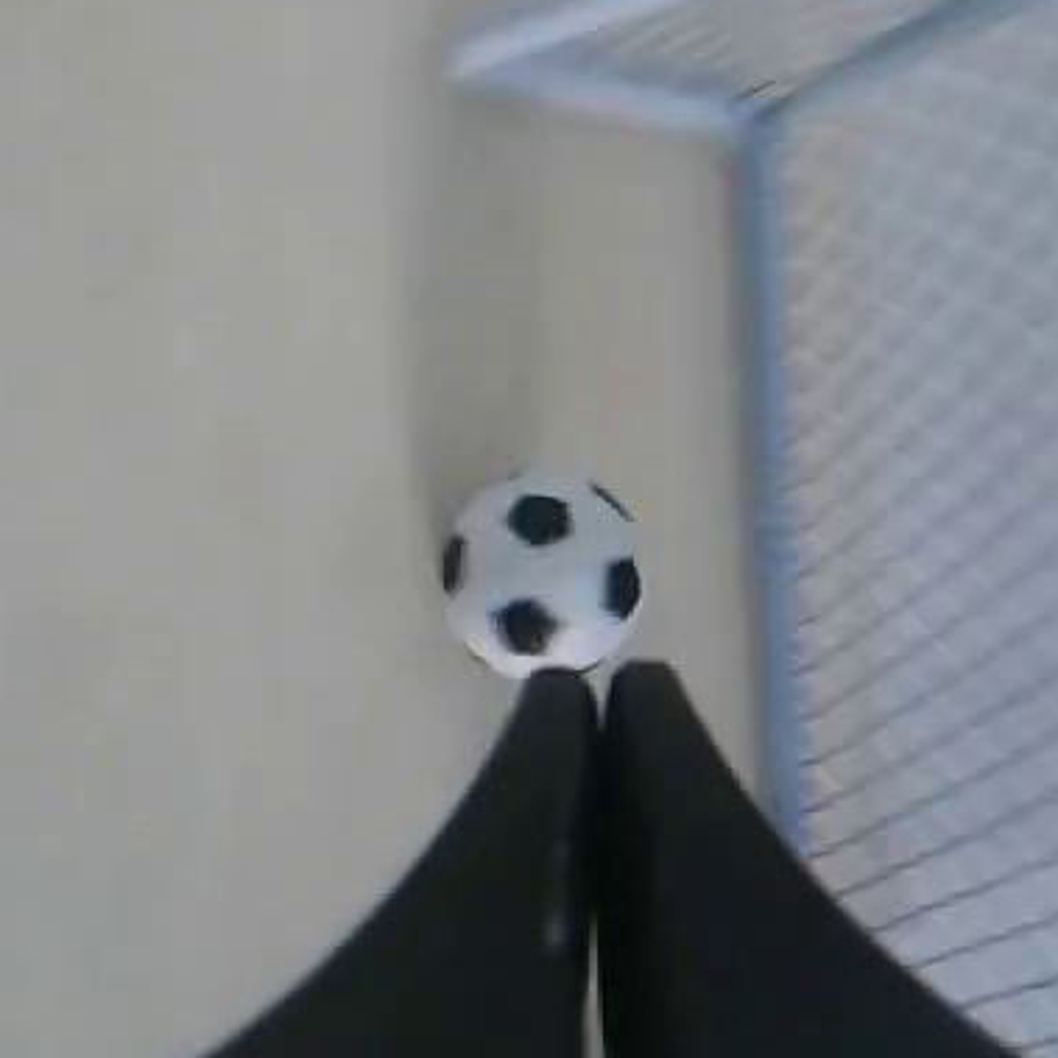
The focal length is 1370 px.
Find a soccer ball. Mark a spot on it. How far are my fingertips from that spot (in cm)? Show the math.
Where the fingertips would meet: at (609, 764), depth: about 12.0 cm
Soccer ball: at (540, 576), depth: about 20.3 cm
Forward = object depth - fingertip depth = 20.3 - 12.0 = 8.3 cm
Right of the fingertips: about -1.1 cm
Down from the fingertips: about -0.6 cm
Straight-line distance = sqrt(forward^2 + right^2 + down^2) = sqrt(8.3^2 + (-1.1)^2 + (-0.6)^2) = 8.4 cm
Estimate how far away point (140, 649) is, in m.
0.190
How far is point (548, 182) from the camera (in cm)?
23.9
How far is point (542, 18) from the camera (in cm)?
22.9
